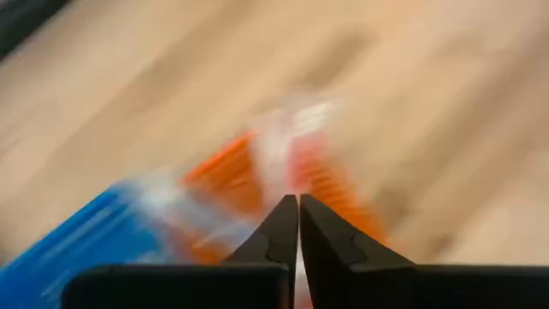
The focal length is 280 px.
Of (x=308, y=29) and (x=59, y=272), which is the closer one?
(x=59, y=272)

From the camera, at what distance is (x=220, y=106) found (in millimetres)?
257

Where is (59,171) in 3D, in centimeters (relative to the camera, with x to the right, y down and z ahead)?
(-19.9, 1.3, 25.2)

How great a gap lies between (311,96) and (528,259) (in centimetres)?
24.0

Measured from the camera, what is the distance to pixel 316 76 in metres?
0.259

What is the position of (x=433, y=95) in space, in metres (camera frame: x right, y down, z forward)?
(0.146, -0.057, 0.256)

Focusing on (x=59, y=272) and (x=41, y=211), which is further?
(x=41, y=211)

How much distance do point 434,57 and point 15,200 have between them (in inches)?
16.09

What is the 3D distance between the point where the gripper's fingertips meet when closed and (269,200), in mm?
136

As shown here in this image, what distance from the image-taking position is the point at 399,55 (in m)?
0.260

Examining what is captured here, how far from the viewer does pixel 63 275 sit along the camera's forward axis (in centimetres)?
21.1

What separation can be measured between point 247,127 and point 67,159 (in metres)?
0.169

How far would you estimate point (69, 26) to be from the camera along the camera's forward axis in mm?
265

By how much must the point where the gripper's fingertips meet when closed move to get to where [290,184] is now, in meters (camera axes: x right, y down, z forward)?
(0.002, 0.005, 0.135)

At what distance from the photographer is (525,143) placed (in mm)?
251

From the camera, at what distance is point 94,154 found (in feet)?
0.831

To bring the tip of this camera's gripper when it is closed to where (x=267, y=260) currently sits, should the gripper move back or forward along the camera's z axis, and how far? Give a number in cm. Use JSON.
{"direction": "back", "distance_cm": 5.1}

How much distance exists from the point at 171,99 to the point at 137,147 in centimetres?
5.4

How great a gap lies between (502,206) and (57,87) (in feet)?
1.393

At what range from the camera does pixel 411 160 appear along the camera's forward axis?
0.824 ft

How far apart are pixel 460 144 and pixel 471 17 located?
0.123 m

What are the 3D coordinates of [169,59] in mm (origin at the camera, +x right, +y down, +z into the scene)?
(-101, -92, 261)

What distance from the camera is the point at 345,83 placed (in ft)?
0.846

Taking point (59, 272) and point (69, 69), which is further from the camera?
point (69, 69)

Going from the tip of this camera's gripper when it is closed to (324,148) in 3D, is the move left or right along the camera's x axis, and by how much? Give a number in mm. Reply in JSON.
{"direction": "right", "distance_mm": 34}
